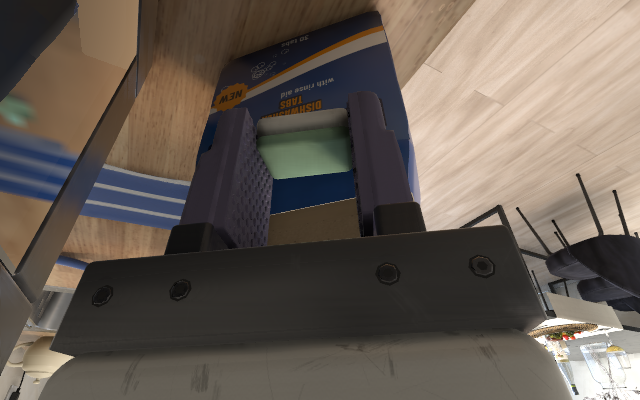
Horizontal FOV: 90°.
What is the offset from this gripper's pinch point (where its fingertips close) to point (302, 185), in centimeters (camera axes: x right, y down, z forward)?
(-0.4, 1.6, 5.6)

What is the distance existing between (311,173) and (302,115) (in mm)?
25

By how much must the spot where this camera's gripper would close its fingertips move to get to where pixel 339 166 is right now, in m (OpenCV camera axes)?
(0.014, 0.011, 0.003)

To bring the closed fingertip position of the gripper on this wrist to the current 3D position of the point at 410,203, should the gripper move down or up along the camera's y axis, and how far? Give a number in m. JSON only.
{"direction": "down", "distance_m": 0.026}

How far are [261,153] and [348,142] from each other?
3.3cm

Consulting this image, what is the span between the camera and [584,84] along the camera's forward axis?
1387mm

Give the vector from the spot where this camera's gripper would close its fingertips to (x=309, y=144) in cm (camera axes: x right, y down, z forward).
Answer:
(0.2, 0.4, -1.1)

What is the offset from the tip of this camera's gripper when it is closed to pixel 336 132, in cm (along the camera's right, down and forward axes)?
(1.2, 0.0, -1.3)

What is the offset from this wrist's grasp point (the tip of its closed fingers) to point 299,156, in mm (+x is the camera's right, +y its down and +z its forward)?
(-2, 8, -5)

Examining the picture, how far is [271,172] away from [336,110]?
3.7 centimetres

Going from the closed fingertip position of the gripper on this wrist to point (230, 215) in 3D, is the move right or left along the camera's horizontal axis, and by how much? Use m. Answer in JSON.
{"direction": "left", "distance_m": 0.019}

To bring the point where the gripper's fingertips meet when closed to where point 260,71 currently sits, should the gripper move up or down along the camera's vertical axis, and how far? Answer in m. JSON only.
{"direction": "up", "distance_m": 0.081}

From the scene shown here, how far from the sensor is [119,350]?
65mm

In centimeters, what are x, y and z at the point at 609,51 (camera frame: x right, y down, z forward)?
(114.6, -58.8, 126.4)

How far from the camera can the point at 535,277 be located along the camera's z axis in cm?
308.8

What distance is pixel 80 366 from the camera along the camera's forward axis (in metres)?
0.061

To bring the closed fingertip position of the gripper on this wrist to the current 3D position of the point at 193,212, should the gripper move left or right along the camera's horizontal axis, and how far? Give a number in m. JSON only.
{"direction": "left", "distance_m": 0.029}

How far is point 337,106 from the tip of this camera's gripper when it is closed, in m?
0.089

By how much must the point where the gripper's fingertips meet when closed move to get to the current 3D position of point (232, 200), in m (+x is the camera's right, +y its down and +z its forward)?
(-0.019, 0.025, -0.037)

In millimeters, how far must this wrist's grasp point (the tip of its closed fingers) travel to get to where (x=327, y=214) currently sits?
127
